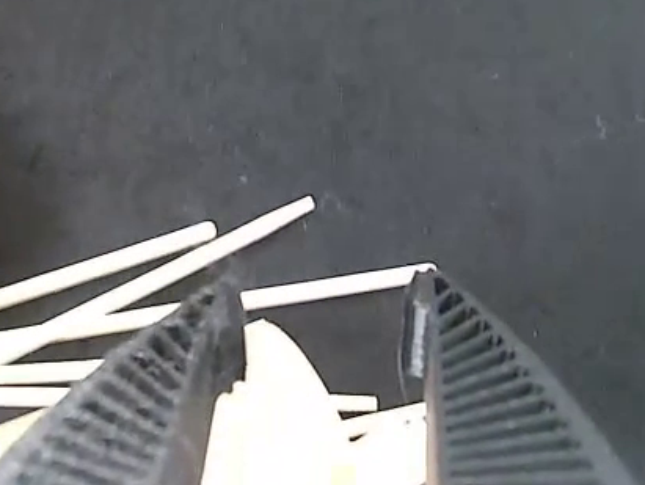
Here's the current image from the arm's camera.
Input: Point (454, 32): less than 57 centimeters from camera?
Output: yes
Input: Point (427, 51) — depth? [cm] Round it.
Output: approx. 30 centimeters
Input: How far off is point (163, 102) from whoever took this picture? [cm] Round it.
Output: approx. 28 centimeters
